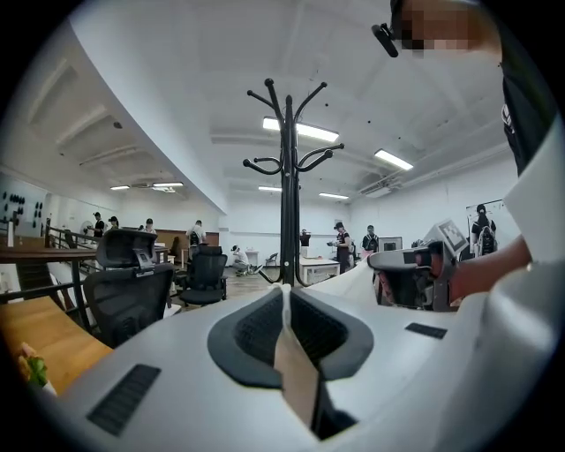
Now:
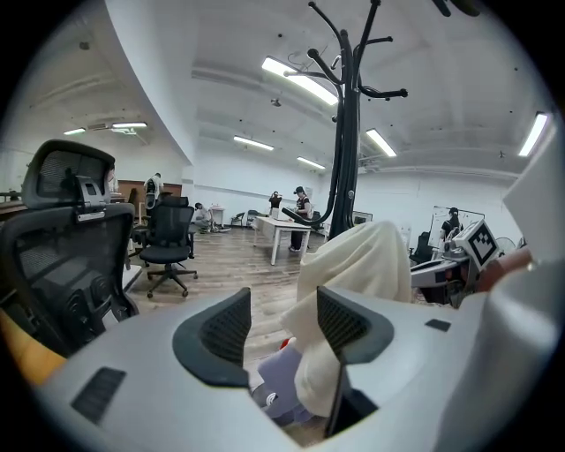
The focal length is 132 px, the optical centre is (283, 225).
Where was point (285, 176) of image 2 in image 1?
[312, 211]
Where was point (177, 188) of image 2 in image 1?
[214, 236]
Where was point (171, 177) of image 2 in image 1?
[210, 227]
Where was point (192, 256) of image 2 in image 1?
[225, 298]
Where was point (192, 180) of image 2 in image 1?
[227, 228]
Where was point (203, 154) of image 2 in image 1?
[235, 203]
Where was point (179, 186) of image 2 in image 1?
[217, 234]
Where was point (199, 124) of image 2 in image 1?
[228, 180]
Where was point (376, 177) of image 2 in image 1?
[402, 194]
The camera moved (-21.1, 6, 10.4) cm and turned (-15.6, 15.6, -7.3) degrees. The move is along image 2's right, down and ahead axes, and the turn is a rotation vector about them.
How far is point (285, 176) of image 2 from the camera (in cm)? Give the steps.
In image 1: (312, 211)
Lens distortion: small
Without the rotation = (312, 211) rotated by (15.6, -15.6, 7.3) degrees = (280, 175)
Disparity in x = 280 − 285 = -5 px, too small to triangulate
Depth ≈ 549.7 cm
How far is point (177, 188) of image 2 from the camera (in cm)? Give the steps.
In image 1: (214, 236)
Lens distortion: too large to triangulate
Depth ≈ 379.6 cm
